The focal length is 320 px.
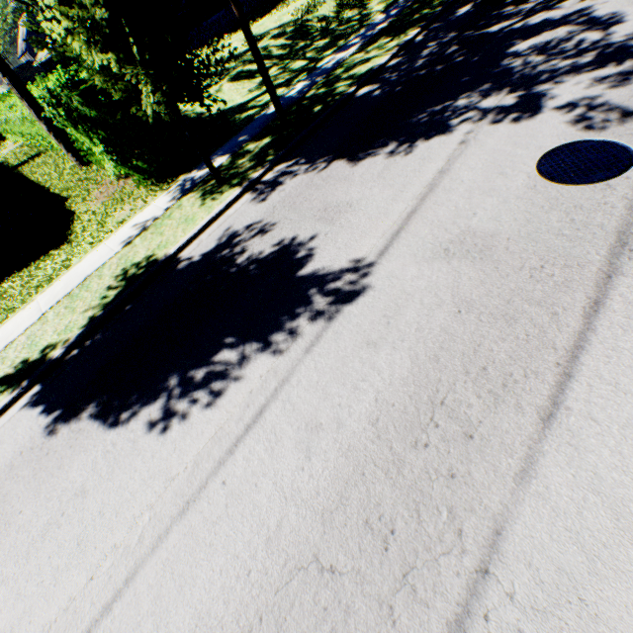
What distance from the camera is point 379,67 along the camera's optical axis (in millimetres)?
9609

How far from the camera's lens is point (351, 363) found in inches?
160

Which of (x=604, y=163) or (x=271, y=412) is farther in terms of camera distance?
(x=604, y=163)

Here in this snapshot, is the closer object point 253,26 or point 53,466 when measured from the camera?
point 53,466

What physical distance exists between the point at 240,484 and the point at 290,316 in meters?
2.38

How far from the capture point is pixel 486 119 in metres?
6.18

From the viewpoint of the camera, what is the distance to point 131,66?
5.59 metres

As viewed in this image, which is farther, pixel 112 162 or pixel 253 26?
pixel 253 26

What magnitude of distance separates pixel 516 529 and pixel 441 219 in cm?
410

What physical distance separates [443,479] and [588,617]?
1.20m

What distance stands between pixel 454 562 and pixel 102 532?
13.3 feet

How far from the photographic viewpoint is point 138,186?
10.4 meters

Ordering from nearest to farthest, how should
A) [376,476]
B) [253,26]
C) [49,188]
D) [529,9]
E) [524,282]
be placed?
[376,476] < [524,282] < [529,9] < [49,188] < [253,26]

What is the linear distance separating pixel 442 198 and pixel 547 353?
3.09m

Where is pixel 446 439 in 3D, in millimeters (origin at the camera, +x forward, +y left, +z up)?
(3189, -1311, -1241)

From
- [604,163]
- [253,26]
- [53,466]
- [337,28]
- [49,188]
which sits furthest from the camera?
[253,26]

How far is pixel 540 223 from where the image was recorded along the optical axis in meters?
4.31

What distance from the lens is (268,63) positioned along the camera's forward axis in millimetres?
14094

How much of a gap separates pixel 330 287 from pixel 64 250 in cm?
971

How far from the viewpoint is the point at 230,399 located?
4.41m

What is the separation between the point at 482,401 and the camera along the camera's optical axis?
10.8ft

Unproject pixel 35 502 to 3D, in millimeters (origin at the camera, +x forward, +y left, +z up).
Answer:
(4551, 4046, -2681)

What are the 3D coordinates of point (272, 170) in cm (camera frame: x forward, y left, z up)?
(824, 115, 380)
